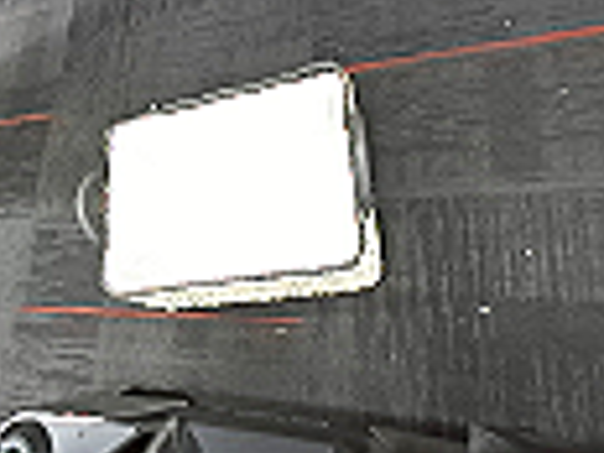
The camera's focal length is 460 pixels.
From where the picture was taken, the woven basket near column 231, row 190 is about 24.4 in away.
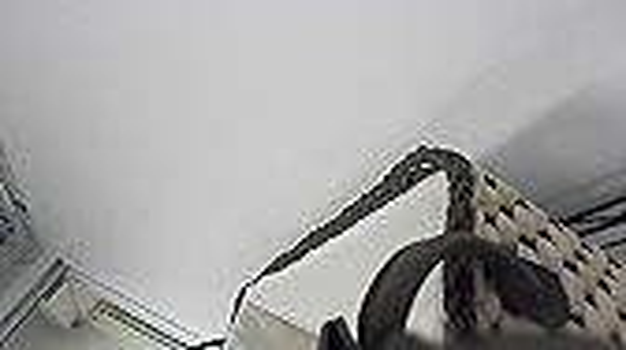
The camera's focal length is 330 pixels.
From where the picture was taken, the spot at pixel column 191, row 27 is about 12.5 in away.
